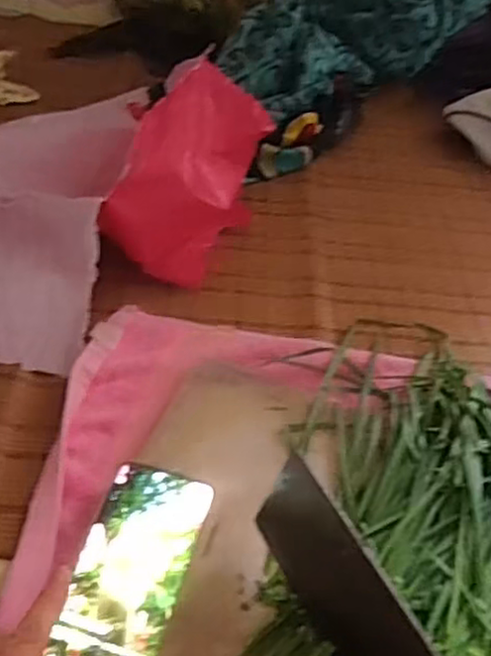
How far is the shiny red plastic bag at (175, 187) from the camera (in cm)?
69.6
